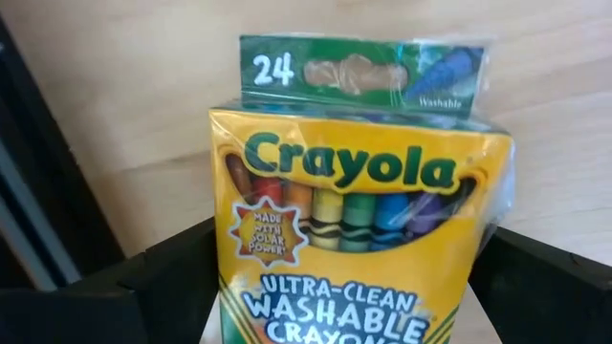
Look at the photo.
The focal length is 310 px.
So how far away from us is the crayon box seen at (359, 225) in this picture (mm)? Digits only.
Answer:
73
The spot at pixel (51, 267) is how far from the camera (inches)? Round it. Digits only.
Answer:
5
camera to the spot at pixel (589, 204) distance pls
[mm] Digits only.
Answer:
97
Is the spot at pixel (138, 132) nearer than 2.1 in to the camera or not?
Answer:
no
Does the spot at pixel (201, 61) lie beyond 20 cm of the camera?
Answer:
no
